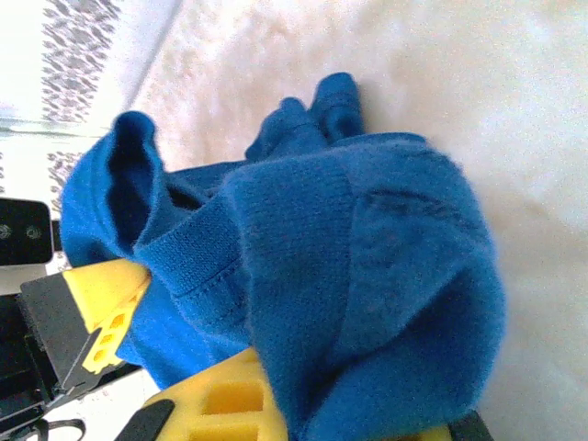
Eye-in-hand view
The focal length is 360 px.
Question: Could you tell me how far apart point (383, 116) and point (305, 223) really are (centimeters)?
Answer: 11.5

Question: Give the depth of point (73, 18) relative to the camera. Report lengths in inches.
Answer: 15.7

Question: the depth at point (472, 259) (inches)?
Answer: 2.5

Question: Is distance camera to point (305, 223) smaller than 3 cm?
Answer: no

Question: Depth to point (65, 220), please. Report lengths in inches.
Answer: 7.1

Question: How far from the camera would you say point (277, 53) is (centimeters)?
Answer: 22.3

